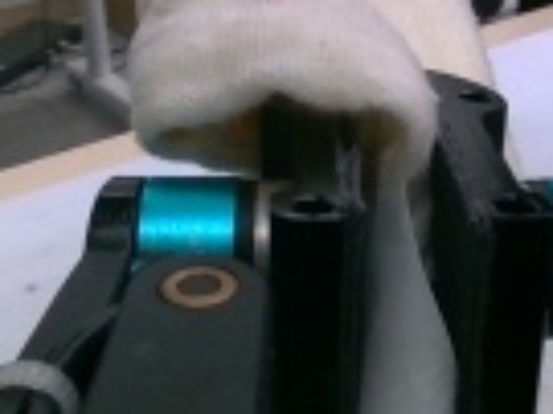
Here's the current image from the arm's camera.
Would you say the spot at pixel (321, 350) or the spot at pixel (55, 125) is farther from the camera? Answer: The spot at pixel (55, 125).
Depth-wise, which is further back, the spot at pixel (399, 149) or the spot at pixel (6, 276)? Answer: The spot at pixel (6, 276).
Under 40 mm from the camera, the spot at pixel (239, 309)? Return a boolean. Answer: False
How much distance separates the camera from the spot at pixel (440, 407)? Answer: 87 mm.
